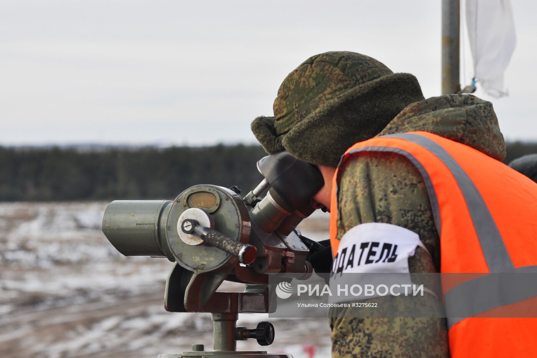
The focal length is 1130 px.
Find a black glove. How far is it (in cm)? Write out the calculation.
Pixel: (319, 254)
Endpoints: (301, 235), (328, 272)
Size in pixels = sqrt((328 - 301)^2 + (272 - 235)^2) = 46 px
Actual size ≈ 9.9 cm
Depth = focal length * actual size / size in pixels = 1130 * 9.9 / 46 = 243.2 cm
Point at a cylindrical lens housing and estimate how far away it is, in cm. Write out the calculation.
Pixel: (138, 226)
Endpoints: (104, 216), (165, 236)
Size in pixels = sqrt((165 - 104)^2 + (236 - 216)^2) = 64 px
Actual size ≈ 12.9 cm
Depth = focal length * actual size / size in pixels = 1130 * 12.9 / 64 = 227.8 cm
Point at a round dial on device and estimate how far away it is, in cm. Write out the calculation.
Pixel: (200, 221)
Endpoints: (184, 242), (202, 210)
Size in pixels = sqrt((202 - 184)^2 + (242 - 210)^2) = 37 px
Actual size ≈ 6.9 cm
Depth = focal length * actual size / size in pixels = 1130 * 6.9 / 37 = 210.7 cm
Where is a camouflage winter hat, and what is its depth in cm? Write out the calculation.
Pixel: (333, 106)
Endpoints: (257, 138), (410, 75)
Size in pixels = sqrt((410 - 257)^2 + (138 - 75)^2) = 165 px
Actual size ≈ 27.8 cm
Depth = focal length * actual size / size in pixels = 1130 * 27.8 / 165 = 190.4 cm
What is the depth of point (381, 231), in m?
1.61
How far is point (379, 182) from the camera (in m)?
1.65
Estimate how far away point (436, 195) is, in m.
1.62
